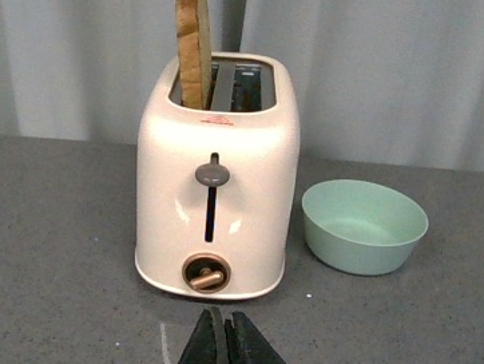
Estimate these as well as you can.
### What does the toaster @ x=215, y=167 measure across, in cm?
12.0

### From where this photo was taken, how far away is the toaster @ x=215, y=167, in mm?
366

